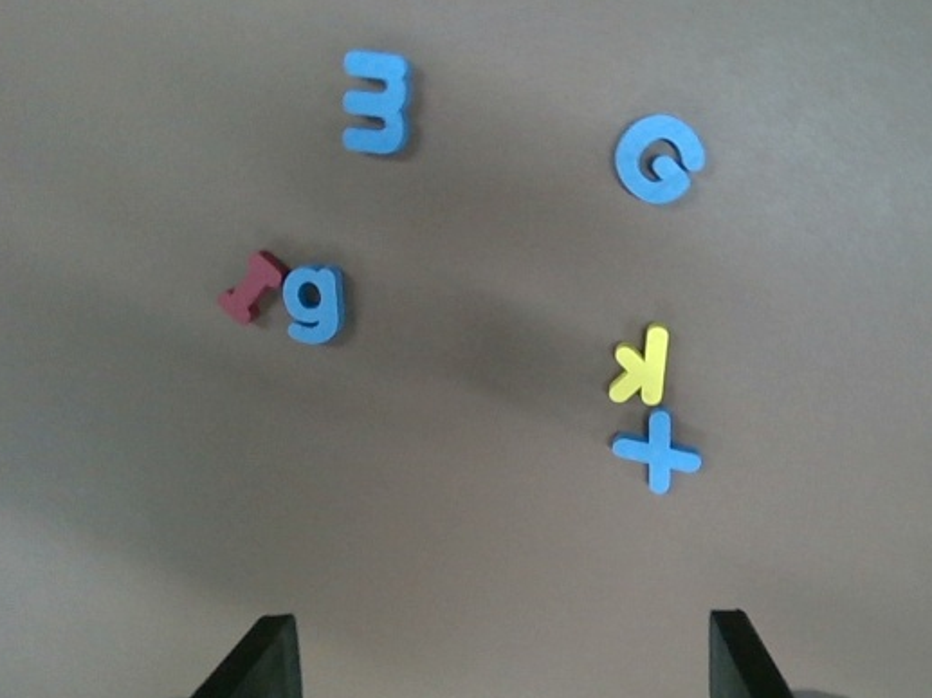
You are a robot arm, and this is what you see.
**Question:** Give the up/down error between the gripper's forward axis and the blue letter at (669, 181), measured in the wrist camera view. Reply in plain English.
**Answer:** You need 11.8 cm up.

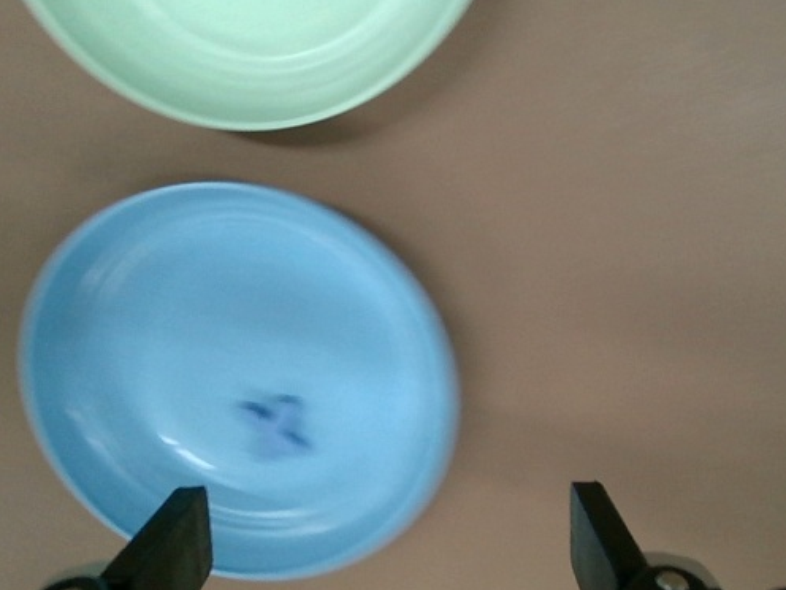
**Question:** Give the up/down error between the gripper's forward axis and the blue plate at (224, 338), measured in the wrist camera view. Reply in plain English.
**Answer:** You need 1.1 cm up.

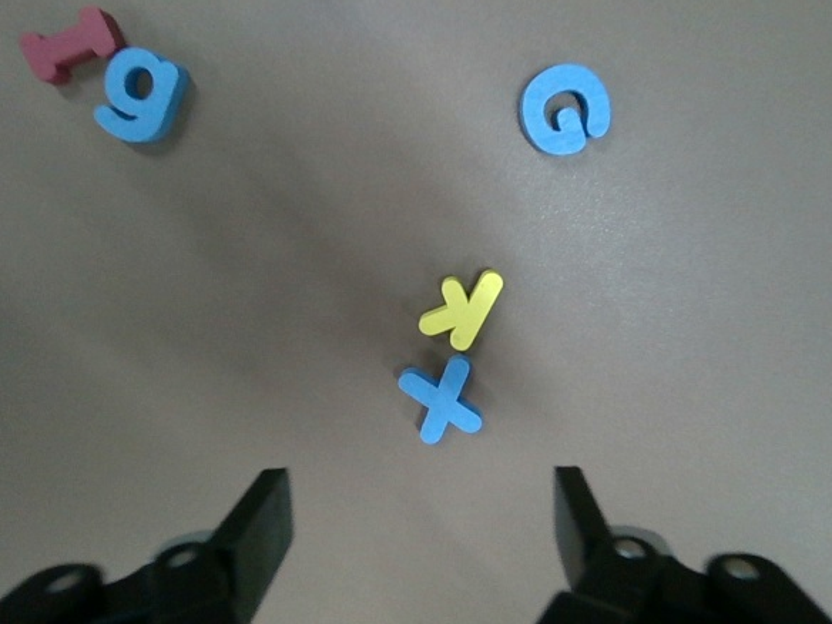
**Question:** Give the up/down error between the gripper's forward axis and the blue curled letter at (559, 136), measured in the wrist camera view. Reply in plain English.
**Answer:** You need 10.9 cm up.

